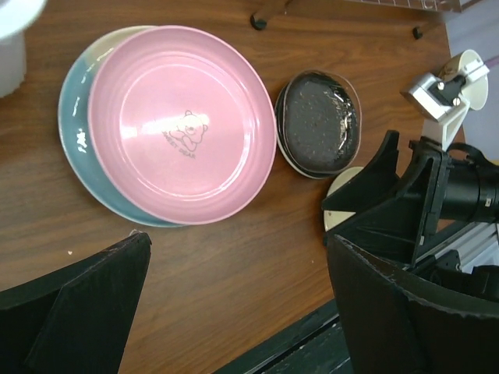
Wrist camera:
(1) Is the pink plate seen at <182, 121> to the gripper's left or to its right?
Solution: From the hand's current position, the pink plate seen at <182, 121> is to the left.
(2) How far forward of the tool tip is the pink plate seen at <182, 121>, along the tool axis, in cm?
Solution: The approach depth from the fingertips to the pink plate seen at <182, 121> is about 18.8 cm.
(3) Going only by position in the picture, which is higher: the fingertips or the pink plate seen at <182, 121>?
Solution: The pink plate seen at <182, 121> is higher in the picture.
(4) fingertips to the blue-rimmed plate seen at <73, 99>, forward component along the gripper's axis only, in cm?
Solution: For the fingertips to be even with the blue-rimmed plate seen at <73, 99>, the arm must advance 15.5 cm.
